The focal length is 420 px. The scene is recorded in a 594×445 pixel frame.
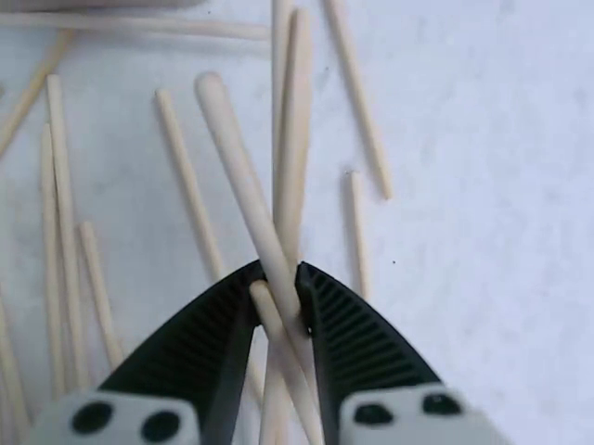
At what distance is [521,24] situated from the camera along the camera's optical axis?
172 mm

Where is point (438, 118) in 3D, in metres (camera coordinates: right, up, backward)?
(0.055, 0.043, -0.173)

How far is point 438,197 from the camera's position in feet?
0.569

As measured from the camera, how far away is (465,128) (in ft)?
0.567

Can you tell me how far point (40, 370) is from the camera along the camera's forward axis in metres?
0.179

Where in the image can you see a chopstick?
(232,148)

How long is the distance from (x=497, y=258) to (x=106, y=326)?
0.543 ft

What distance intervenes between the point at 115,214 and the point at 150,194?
17 millimetres

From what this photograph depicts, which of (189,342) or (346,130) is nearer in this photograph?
(189,342)

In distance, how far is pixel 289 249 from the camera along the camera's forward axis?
13.1 centimetres

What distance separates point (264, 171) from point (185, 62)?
5.7cm

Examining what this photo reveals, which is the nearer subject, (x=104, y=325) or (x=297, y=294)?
(x=297, y=294)

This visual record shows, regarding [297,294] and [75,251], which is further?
[75,251]

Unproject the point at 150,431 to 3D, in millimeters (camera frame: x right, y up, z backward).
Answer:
(-27, -36, -72)

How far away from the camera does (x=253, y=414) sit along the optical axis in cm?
17.3

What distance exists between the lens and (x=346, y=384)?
8.7 centimetres

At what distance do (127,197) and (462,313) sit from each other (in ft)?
0.487

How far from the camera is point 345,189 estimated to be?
0.175 meters
